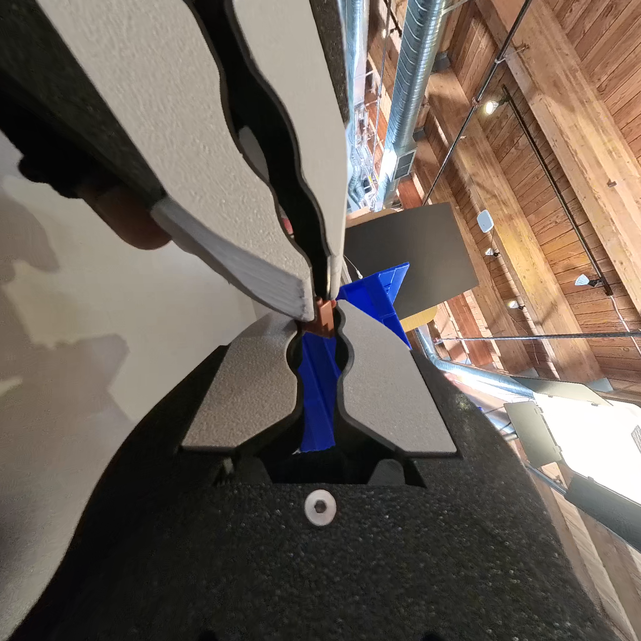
Input: What's the range from the camera to point (343,127)? (in metres) Leave out the unit.
Output: 0.08
Input: For this image, determine the depth of point (567,229). (in metres) Leave out the unit.
Output: 2.84
Input: How far does the camera sit from point (498,209)? (in metres) Leave out the unit.
Output: 3.34
Input: Which has more distance from the camera: point (231,108) or point (113,306)?
Output: point (113,306)
Input: how far point (498,209) from point (231,108)
(in metres) Leave out the unit.
Output: 4.18
Input: I'm checking: point (577,372) further than 1.7 m from the camera? (Y/N)
Output: Y
